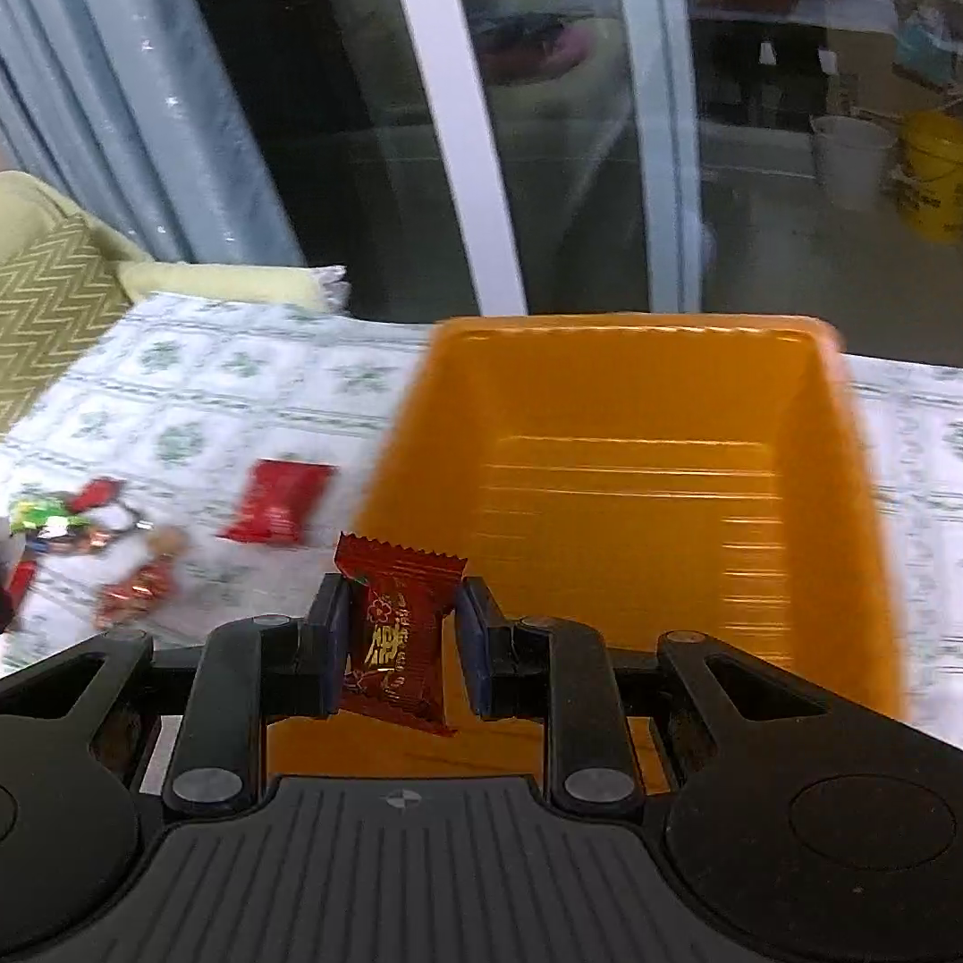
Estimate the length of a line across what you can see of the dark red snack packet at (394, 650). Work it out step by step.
True span ≈ 3.7 cm
Edges: (390, 721), (401, 548)
Span in pixels = √((401 − 390)² + (721 − 548)²) = 173 px
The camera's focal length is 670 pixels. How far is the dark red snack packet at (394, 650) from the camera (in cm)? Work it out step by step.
Depth = focal length × true span / span in pixels = 670 × 3.7 / 173 = 14.3 cm
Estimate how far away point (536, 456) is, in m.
0.370
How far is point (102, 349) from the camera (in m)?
0.600
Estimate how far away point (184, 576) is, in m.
0.369
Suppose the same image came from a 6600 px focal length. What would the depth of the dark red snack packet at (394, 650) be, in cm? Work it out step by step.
Depth = focal length × true span / span in pixels = 6600 × 3.7 / 173 = 141.2 cm
